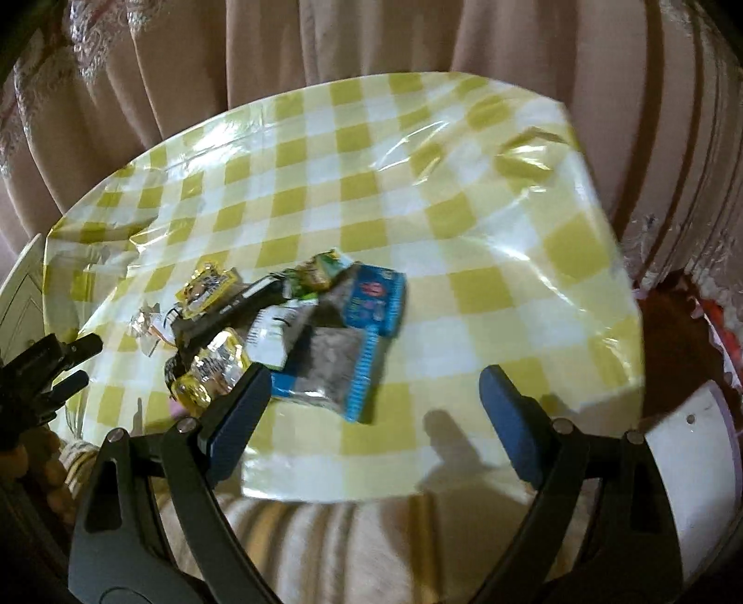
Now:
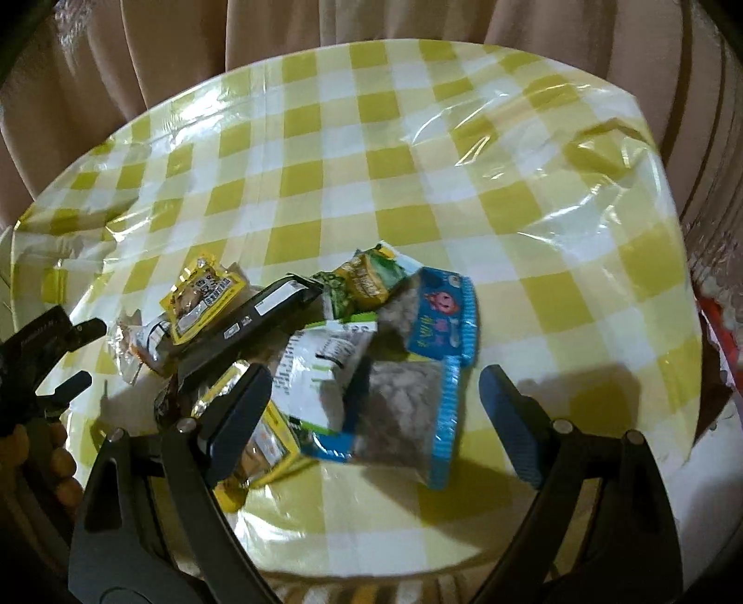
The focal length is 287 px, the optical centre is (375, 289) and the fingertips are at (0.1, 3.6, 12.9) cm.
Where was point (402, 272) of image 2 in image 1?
[341, 266]
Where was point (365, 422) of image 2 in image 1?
[304, 368]
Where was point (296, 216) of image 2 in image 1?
[282, 232]
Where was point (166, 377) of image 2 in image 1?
[176, 347]
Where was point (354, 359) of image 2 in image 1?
[299, 322]
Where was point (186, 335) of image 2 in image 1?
[194, 313]
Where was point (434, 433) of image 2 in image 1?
[352, 380]
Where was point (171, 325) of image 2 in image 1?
[183, 309]
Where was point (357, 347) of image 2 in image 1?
[301, 314]
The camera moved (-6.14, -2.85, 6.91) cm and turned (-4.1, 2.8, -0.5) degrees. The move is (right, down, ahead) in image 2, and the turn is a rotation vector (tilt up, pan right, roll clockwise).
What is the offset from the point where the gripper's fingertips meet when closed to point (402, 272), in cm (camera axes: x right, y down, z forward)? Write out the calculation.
Match in image 1: (341, 266)
Lens distortion: small
With the camera's turn undone = (341, 266) rotated by (4.1, -2.8, 0.5) degrees = (327, 245)
Disparity in x = 327 - 402 = -75 px
Pixels from centre = 327 - 375 = -48 px
Depth = (focal length * move right - pixels from centre * move ahead) / disparity = (287 * (-6.14) - (-48) * 6.91) / (-75) = (-1762.18 - (-331.68)) / (-75) = -1430.5 / (-75) = 19.1 cm
Right of the camera = (x - centre x) * depth / focal length = (402 - 375) * 19.1 / 287 = 1.8 cm
Down from the camera = (y - centre y) * depth / focal length = (272 - 289) * 19.1 / 287 = -1.1 cm
Offset = (right, down, depth) - fingertips = (1.8, -1.1, 19.1) - (0.1, 3.6, 12.9) = (1.7, -4.7, 6.2) cm
If I closed now, would that point be between the fingertips? no
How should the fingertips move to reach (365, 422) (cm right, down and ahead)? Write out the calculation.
Match in image 1: (304, 368)
Lens distortion: small
With the camera's turn undone = (304, 368) rotated by (4.1, -2.8, 0.5) degrees = (290, 347)
Disparity in x = 290 - 365 = -75 px
Pixels from centre = 290 - 375 = -85 px
Depth = (focal length * move right - pixels from centre * move ahead) / disparity = (287 * (-6.14) - (-85) * 6.91) / (-75) = (-1762.18 - (-587.35)) / (-75) = -1174.83 / (-75) = 15.7 cm
Right of the camera: about -0.6 cm
Down from the camera: about 7.8 cm
Offset = (right, down, depth) - fingertips = (-0.6, 7.8, 15.7) - (0.1, 3.6, 12.9) = (-0.7, 4.2, 2.8) cm
If I closed now, would that point be between the fingertips? no
